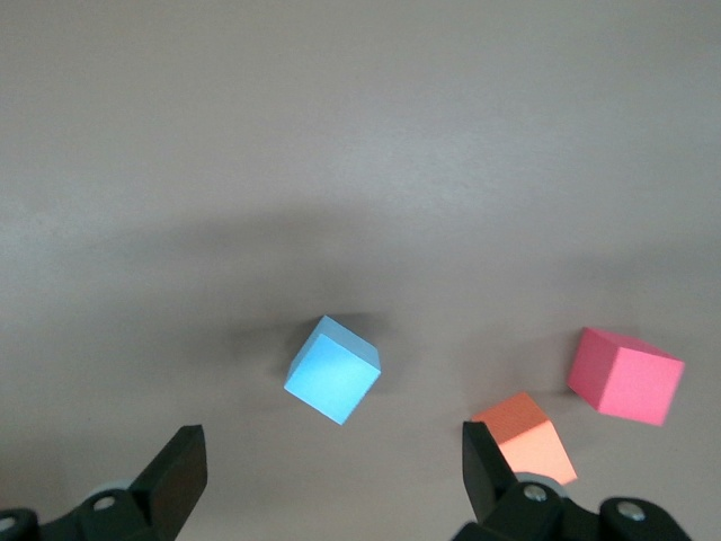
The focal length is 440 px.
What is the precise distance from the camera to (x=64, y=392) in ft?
1.366

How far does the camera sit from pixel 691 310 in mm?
425

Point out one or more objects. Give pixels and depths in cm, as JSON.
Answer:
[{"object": "loose blue cube", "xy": [334, 370], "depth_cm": 36.3}]

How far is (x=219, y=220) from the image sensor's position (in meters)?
0.396

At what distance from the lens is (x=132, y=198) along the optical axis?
39.0 cm

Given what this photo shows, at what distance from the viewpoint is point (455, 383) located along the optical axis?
16.86 inches

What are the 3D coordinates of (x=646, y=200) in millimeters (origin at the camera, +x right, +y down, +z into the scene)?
(266, -68, 407)

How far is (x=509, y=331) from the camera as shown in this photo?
422mm

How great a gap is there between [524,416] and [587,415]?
9.1 centimetres

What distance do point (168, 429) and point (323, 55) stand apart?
0.381 meters

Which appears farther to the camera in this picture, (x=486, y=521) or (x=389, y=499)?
(x=389, y=499)

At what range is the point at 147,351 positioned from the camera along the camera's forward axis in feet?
1.352

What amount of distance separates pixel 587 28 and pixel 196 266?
410 millimetres

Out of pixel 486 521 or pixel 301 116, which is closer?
pixel 486 521

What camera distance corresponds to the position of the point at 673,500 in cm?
45.8

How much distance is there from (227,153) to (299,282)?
0.432 ft

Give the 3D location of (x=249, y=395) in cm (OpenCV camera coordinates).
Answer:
(-11.0, 11.9, 42.3)

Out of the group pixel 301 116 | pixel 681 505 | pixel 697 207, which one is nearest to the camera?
pixel 301 116
